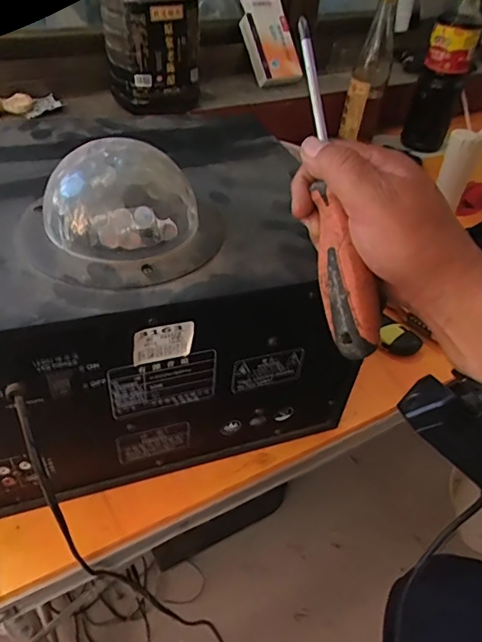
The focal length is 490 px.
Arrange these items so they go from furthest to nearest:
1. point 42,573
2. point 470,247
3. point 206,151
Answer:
point 206,151, point 42,573, point 470,247

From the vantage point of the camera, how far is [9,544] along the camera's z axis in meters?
0.359

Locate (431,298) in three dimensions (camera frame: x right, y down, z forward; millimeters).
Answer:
(108, -13, 277)

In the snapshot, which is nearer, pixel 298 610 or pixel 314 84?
pixel 314 84

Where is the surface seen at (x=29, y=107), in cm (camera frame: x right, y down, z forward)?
(-29.1, -29.5, 67.6)

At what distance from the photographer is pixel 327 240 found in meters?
0.294

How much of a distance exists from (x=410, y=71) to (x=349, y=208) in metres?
0.817

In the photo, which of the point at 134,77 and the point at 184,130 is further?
the point at 134,77

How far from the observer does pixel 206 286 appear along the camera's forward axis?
300 mm

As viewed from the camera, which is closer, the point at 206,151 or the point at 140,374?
the point at 140,374

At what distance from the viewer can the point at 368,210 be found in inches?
10.43

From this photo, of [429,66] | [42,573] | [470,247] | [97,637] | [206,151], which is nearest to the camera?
[470,247]

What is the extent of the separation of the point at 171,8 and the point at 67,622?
902 mm

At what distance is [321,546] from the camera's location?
90.2cm

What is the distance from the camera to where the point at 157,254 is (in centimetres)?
30.6

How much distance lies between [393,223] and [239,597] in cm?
75.7

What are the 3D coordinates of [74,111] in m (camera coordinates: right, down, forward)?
(-0.240, -0.302, 0.707)

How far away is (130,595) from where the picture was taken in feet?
2.631

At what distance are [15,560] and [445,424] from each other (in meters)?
0.310

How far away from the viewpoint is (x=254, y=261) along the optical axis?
322mm

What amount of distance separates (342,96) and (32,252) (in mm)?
706

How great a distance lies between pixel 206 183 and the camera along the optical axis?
399 mm

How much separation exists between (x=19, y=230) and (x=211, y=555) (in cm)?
70.5
